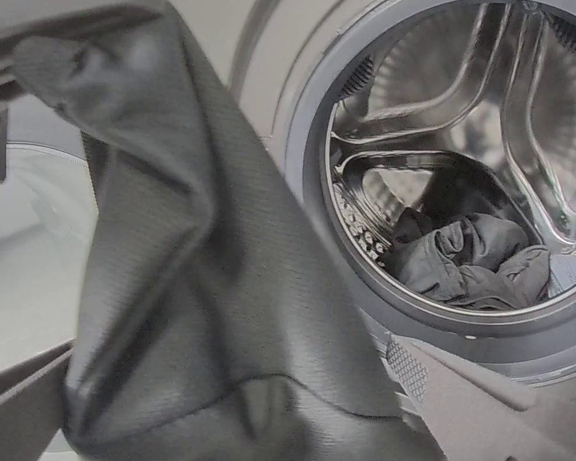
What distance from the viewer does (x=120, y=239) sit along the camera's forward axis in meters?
0.060

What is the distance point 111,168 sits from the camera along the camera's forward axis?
59 millimetres

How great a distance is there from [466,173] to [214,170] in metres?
0.481

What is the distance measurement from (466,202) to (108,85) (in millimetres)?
519

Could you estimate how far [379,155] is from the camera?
516 millimetres

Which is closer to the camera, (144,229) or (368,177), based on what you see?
(144,229)

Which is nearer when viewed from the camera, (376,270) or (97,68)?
(97,68)

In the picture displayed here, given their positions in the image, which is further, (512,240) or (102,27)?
(512,240)

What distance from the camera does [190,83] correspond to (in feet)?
0.201

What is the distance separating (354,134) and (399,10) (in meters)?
0.369

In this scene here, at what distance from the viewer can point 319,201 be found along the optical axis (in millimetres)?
307

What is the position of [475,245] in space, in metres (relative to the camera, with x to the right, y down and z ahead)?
(0.271, 0.028, 0.415)

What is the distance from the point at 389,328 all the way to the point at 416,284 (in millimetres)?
100

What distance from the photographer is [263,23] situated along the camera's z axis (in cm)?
21.5

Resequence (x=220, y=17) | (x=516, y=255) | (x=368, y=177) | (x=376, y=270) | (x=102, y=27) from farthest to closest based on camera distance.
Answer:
(x=368, y=177) → (x=516, y=255) → (x=376, y=270) → (x=220, y=17) → (x=102, y=27)

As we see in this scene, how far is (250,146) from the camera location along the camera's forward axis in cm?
6.8

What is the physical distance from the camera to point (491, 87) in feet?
1.171

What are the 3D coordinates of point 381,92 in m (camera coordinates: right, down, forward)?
(0.161, -0.224, 0.468)

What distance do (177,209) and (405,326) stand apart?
303 mm

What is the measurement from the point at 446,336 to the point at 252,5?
36.1 centimetres

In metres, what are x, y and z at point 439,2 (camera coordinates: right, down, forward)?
(0.097, -0.131, 0.144)

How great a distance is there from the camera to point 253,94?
25.6cm

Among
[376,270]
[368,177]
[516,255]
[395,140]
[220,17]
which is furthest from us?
[368,177]
